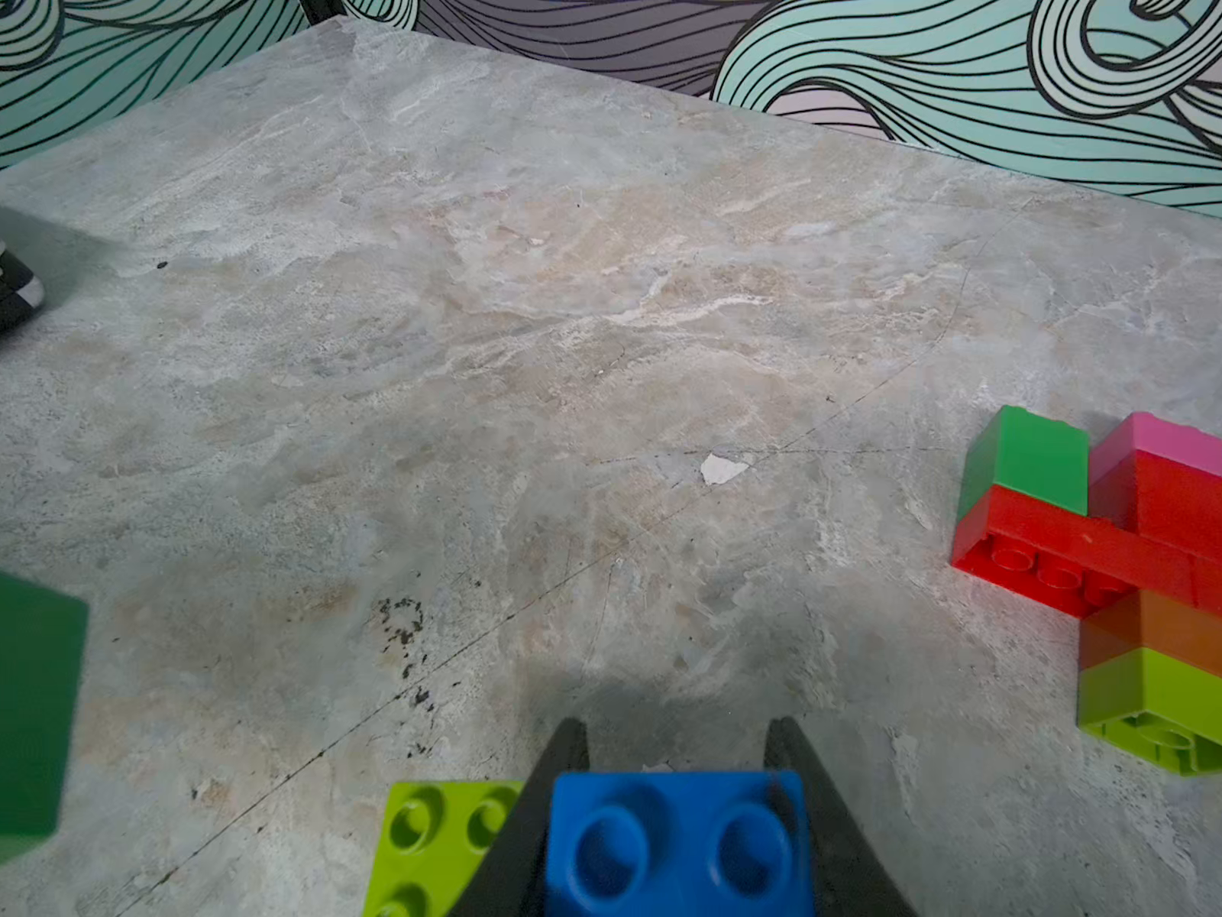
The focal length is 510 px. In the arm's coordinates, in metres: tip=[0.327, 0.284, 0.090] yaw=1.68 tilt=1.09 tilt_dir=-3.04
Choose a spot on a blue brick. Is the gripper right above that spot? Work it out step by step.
Blue brick: at (661, 845)
Where the gripper would land: (664, 793)
Gap right in the image: about -0.002 m
Gap up in the image: about -0.015 m
Image right, in the arm's axes = (cos(yaw), sin(yaw)) = (cos(1.68), sin(1.68)) = (-0.109, 0.994)
Image up, in the arm's axes = (-sin(yaw), cos(yaw)) = (-0.994, -0.109)
Move = gap right * image right + gap up * image up = -0.002 * (-0.109, 0.994) + (-0.015) * (-0.994, -0.109) = (0.015, 0.000) m
New position = tip + move = (0.327, 0.284) + (0.015, 0.000) = (0.342, 0.284) m
Length of the move = sqrt(0.015^2 + 0.000^2) = 0.015 m
Lined up (within 0.02 m)? 0.015 < 0.02, so yes
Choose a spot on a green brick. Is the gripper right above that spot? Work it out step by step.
Green brick: at (1175, 714)
Where the gripper would land: (664, 793)
Gap right in the image: about 0.152 m
Gap up in the image: about 0.018 m
Image right, in the arm's axes = (cos(yaw), sin(yaw)) = (cos(1.68), sin(1.68)) = (-0.109, 0.994)
Image up, in the arm's axes = (-sin(yaw), cos(yaw)) = (-0.994, -0.109)
Move = gap right * image right + gap up * image up = 0.152 * (-0.109, 0.994) + 0.018 * (-0.994, -0.109) = (-0.034, 0.149) m
New position = tip + move = (0.327, 0.284) + (-0.034, 0.149) = (0.293, 0.433) m
Length of the move = sqrt((-0.034)^2 + 0.149^2) = 0.153 m
Lined up (within 0.02 m)? 0.153 >= 0.02, so no
